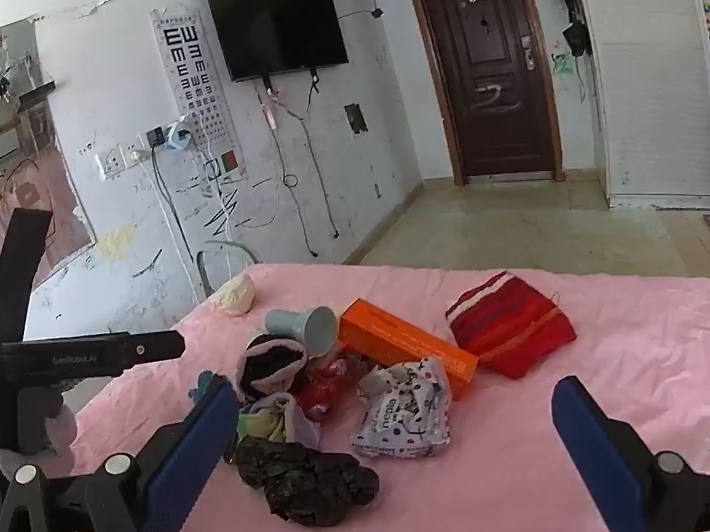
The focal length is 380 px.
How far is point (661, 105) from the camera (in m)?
1.603
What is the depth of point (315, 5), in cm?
162.2
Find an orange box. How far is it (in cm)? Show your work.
Location: (385, 337)
Edge pixels: (342, 316), (470, 380)
Size in pixels = sqrt((470 - 342)^2 + (380 - 316)^2) = 143 px
Physical size: about 9.0 cm
Depth = focal length * physical size / size in pixels = 380 * 9.0 / 143 = 23.9 cm
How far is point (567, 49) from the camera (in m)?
2.091
